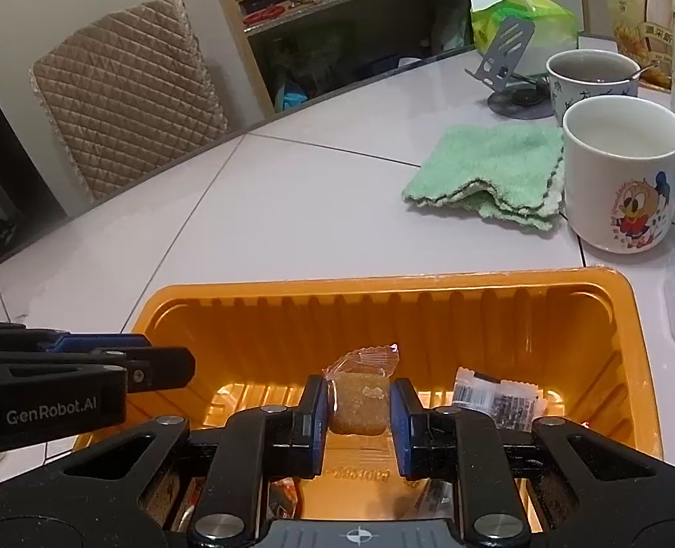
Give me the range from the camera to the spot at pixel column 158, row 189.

From the viewpoint of this photo, the spot at pixel column 158, row 189 is 21.6 inches away.

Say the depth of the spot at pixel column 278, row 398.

Measured from the camera, the spot at pixel column 278, row 398 is 11.1 inches away.

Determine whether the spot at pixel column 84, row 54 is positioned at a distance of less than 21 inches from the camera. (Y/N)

N

